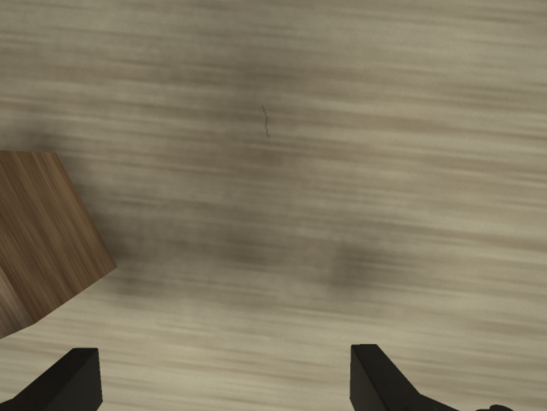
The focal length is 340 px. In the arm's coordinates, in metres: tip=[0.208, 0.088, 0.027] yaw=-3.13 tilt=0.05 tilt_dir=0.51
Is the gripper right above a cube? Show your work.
Cube: at (20, 243)
Where the gripper would land: (238, 309)
Offset right in the image: about -0.060 m
Offset up in the image: about 0.040 m
Image right, in the arm's axes = (cos(yaw), sin(yaw)) = (cos(-3.13), sin(-3.13)) = (-1.000, -0.012)
Image up, in the arm's axes = (-sin(yaw), cos(yaw)) = (0.012, -1.000)
Move = offset right * image right + offset up * image up = -0.060 * (-1.000, -0.012) + 0.040 * (0.012, -1.000) = (0.060, -0.039) m
Goal = tip + move = (0.208, 0.088) + (0.060, -0.039) = (0.268, 0.049) m
Distance to move = sqrt(0.060^2 + (-0.039)^2) = 0.072 m
Lined up (within 0.02 m)? 0.072 >= 0.02, so no
